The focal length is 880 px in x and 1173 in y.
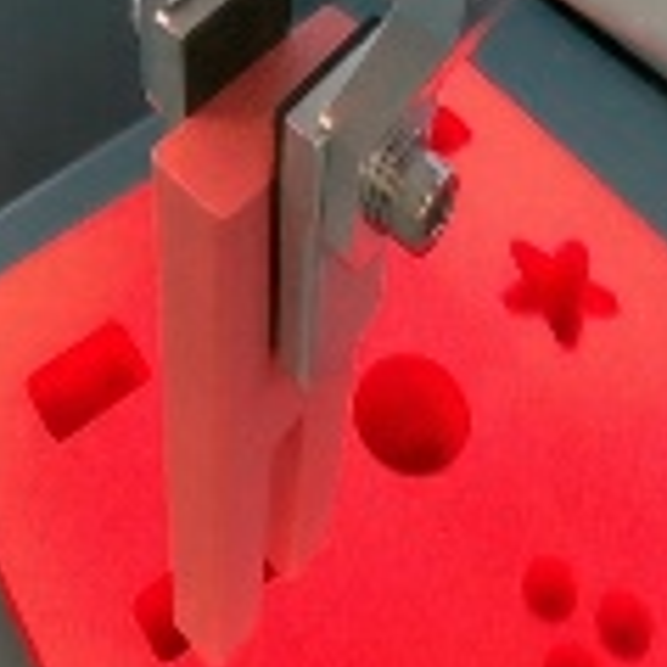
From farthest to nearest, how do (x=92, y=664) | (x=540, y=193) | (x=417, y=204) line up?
(x=540, y=193) → (x=92, y=664) → (x=417, y=204)

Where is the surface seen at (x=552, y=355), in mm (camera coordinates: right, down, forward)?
(68, 6, 286)

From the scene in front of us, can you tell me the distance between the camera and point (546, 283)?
12.40 inches

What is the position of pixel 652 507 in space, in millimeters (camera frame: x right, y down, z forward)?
(90, 38, 258)

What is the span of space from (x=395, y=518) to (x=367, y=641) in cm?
3.1

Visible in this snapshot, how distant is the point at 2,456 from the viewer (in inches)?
9.91

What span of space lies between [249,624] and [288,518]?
2.0cm

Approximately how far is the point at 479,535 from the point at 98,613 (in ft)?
0.352

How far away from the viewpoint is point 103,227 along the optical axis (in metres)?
0.303

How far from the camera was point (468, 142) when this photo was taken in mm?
338

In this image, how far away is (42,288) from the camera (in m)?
0.287

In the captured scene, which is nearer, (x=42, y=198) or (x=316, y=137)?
(x=316, y=137)

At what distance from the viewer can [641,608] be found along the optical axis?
242 millimetres

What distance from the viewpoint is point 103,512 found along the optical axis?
0.801 ft

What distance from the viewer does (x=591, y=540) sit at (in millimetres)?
251

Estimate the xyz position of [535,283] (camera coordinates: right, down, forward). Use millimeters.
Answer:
(68, -12, 315)

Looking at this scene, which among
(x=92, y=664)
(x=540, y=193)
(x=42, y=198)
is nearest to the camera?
(x=92, y=664)

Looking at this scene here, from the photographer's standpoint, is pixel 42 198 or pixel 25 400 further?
pixel 42 198

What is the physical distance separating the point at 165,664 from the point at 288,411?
0.296 ft

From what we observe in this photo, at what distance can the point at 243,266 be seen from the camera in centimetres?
12.7

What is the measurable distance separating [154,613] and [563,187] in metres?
0.185

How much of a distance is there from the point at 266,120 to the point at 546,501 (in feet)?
0.520

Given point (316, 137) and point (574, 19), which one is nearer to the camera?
point (316, 137)
